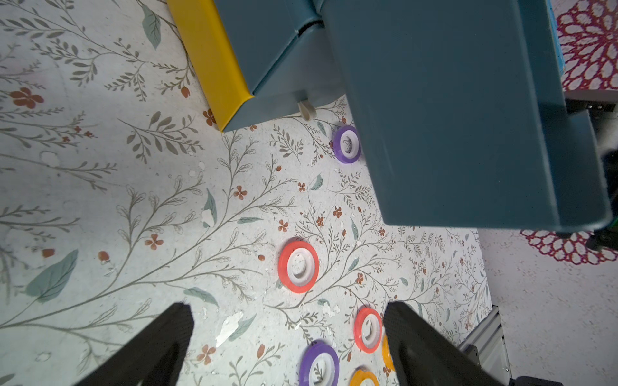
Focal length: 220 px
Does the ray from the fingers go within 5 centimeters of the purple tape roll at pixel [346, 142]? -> no
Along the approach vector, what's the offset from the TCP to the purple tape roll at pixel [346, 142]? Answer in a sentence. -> For the fingertips to be even with the purple tape roll at pixel [346, 142], the arm must advance 26.4 centimeters.
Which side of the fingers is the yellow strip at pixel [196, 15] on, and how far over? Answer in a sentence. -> Taken left-right from the claw, the yellow strip at pixel [196, 15] is located 7.8 centimeters left.
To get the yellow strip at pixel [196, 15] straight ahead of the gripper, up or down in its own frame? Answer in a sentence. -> For pointing at the yellow strip at pixel [196, 15], the required vertical shift in the tool frame is up.
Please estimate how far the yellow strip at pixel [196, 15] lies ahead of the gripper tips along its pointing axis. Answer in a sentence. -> In the pointing direction, the distance still to close between the jaws and the yellow strip at pixel [196, 15] is 15.3 centimeters.
